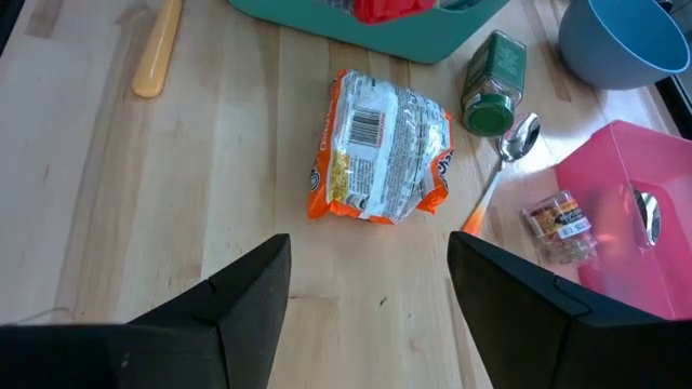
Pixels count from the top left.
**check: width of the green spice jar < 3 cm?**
no

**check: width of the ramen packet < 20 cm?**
yes

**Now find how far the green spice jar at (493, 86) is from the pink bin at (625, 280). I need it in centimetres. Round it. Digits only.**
19

